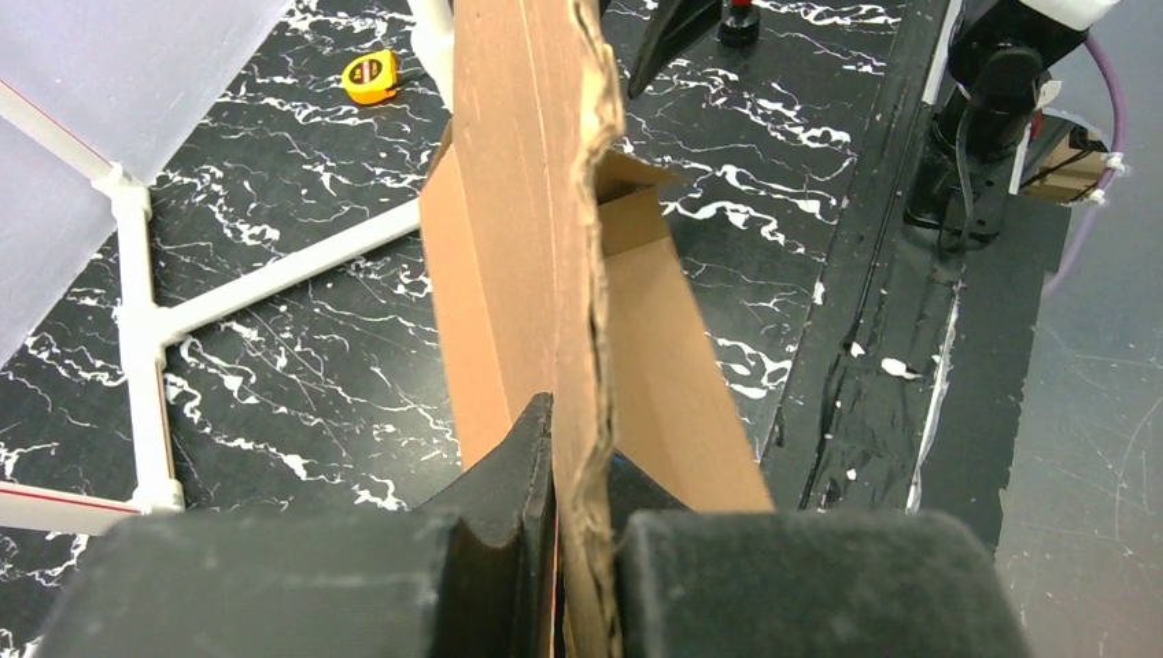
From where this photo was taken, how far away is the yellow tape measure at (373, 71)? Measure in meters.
approx. 0.648m
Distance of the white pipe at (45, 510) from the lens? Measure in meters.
approx. 0.375m
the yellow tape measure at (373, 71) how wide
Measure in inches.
approx. 2.4in
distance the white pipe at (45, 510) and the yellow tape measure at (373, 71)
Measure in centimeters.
approx. 50.0cm
